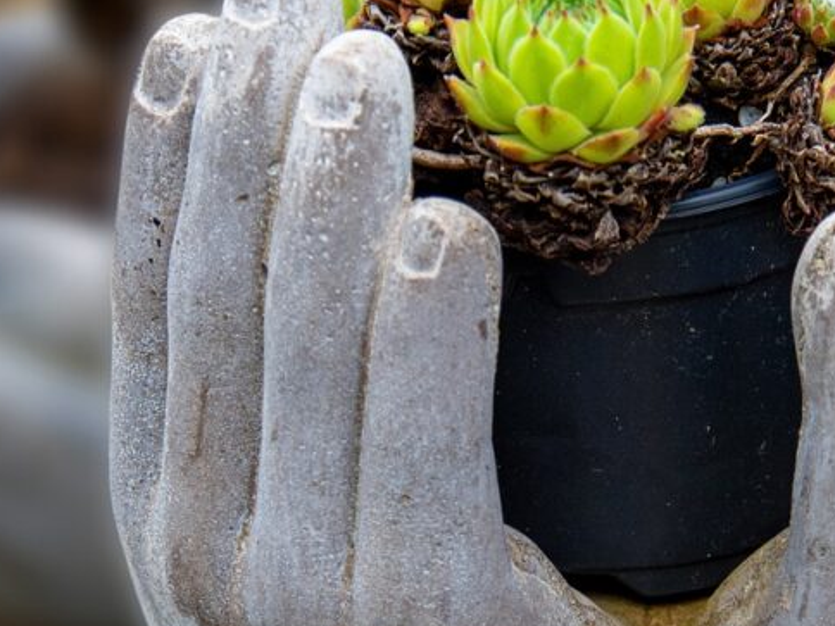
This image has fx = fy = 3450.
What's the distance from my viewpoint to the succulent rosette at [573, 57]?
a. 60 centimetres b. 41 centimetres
a
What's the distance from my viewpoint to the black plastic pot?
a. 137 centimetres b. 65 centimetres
b
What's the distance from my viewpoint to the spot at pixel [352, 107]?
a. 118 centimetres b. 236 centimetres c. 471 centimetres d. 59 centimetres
d
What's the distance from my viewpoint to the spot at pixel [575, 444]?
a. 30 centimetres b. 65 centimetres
b
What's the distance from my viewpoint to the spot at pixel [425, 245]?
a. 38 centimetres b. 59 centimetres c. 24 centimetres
b
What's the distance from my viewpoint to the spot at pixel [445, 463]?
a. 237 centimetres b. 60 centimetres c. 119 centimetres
b
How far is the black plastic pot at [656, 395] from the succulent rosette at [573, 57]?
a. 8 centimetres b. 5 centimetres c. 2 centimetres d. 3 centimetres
a
